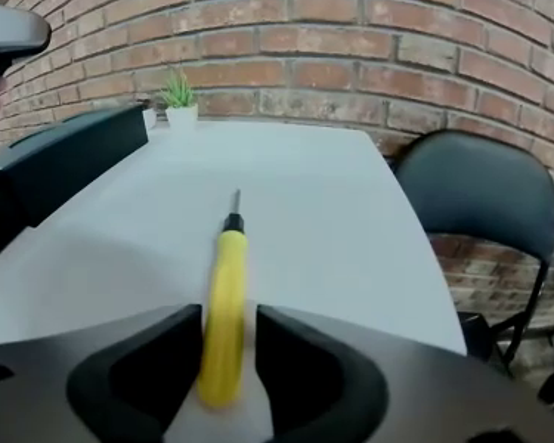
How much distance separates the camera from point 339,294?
0.13m

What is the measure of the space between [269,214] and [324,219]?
0.04 m

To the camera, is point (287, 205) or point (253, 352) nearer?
point (253, 352)

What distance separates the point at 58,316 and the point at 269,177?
0.716ft

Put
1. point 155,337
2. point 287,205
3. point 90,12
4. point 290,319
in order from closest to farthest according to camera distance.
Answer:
point 155,337 < point 290,319 < point 287,205 < point 90,12

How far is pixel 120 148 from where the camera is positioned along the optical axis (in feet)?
0.82

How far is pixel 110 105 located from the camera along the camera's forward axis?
42.5 centimetres

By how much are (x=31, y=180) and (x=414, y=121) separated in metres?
0.56

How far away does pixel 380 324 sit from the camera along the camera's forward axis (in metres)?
0.12

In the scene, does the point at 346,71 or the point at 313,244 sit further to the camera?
the point at 346,71

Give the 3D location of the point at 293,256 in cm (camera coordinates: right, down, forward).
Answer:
(1.1, 2.4, 15.4)

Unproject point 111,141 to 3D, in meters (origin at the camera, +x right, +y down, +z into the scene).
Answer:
(-0.217, -0.105, 0.230)

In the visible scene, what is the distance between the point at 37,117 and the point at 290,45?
36.07 inches

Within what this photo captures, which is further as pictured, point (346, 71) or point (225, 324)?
point (346, 71)

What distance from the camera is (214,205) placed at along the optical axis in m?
0.19

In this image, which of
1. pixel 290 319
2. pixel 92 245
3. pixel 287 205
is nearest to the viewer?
pixel 290 319

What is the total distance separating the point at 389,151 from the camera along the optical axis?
16.25 inches

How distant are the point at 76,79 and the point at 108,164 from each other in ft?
1.56

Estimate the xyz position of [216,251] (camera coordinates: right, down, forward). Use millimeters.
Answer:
(-41, 22, 150)

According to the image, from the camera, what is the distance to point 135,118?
10.66 inches

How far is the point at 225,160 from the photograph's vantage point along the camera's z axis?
26.8 cm

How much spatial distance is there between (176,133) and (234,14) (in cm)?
24.7

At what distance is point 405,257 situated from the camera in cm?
15.9
